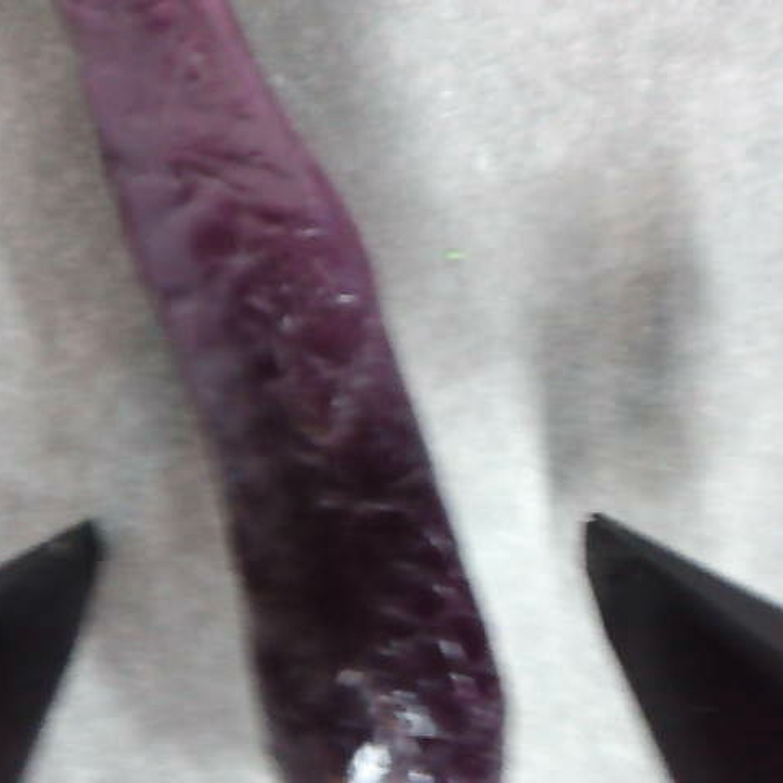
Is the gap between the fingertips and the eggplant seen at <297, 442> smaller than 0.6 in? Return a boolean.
False

